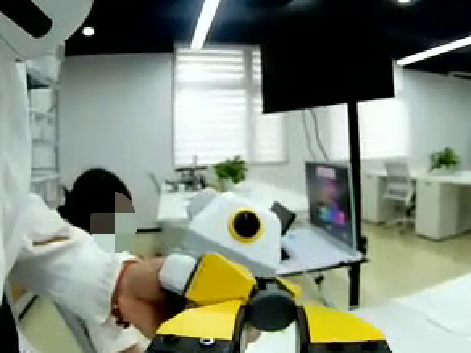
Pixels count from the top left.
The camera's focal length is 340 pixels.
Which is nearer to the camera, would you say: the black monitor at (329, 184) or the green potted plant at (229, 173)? the black monitor
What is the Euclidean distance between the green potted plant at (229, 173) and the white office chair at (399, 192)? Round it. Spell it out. ninety-three inches
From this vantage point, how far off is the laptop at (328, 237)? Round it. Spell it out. thirty-nine inches
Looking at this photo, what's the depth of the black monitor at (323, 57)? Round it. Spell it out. thirty-eight inches
